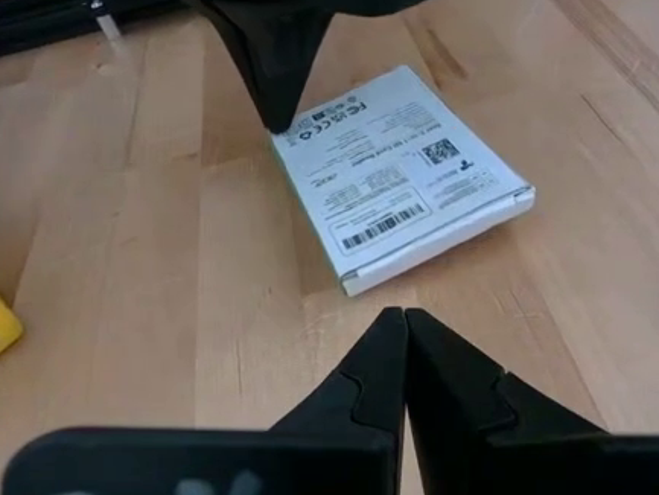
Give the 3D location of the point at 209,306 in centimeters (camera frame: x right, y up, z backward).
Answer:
(-5.3, -2.6, -21.9)

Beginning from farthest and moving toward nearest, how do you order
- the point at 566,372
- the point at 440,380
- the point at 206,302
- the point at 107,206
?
the point at 107,206
the point at 206,302
the point at 566,372
the point at 440,380

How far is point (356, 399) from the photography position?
0.065 m

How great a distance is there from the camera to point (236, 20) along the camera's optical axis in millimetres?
212

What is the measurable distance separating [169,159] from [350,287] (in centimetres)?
15.4

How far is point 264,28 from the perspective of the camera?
0.684 ft

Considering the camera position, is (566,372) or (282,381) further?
(282,381)

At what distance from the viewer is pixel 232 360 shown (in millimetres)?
200

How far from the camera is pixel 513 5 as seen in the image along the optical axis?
31.9cm

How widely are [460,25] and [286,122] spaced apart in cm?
14.9

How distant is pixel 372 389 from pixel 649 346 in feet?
0.484

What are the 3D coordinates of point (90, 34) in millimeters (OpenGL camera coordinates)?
(-200, 178, -418)

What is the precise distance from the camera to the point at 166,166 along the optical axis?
0.940 feet

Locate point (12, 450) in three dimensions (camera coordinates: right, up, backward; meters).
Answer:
(-0.123, -0.079, -0.196)

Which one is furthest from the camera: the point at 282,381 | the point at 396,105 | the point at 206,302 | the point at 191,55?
the point at 191,55

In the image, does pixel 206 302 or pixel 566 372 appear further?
pixel 206 302

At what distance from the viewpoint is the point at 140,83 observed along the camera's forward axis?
1.153 feet

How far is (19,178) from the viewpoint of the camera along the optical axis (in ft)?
1.012

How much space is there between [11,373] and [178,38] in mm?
271

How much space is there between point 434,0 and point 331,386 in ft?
1.119

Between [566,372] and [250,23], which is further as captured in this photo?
[250,23]

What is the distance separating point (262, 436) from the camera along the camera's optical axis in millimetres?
36

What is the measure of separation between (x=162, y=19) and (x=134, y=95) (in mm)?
105
